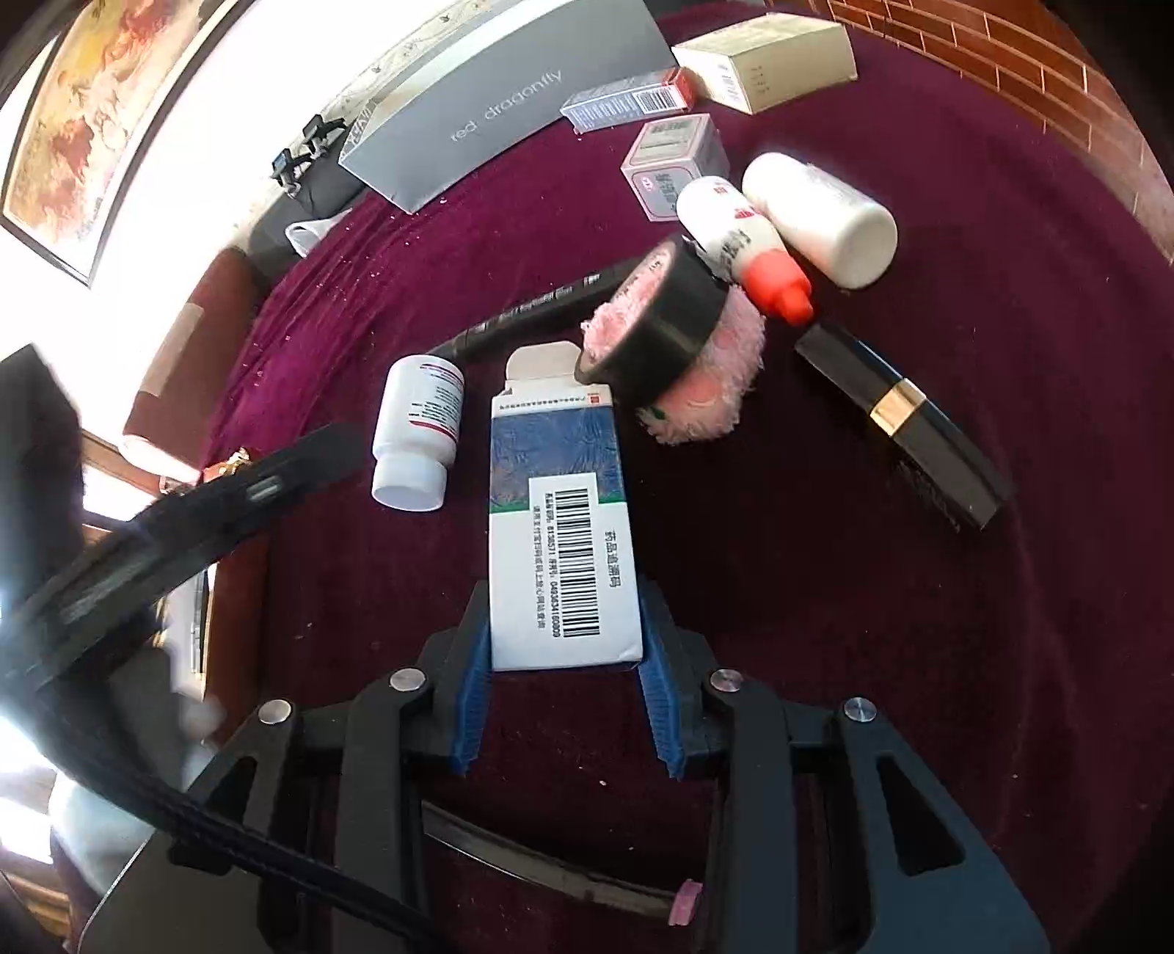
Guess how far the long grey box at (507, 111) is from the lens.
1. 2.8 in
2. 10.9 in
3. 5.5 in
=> 2
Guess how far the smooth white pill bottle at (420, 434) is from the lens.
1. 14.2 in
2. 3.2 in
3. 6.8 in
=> 3
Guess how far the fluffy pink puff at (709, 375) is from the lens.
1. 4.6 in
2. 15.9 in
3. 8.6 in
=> 1
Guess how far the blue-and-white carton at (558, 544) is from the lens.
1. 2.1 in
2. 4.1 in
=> 2
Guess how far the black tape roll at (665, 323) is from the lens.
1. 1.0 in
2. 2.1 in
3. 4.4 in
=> 3
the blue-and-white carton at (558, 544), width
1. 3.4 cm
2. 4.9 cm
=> 1
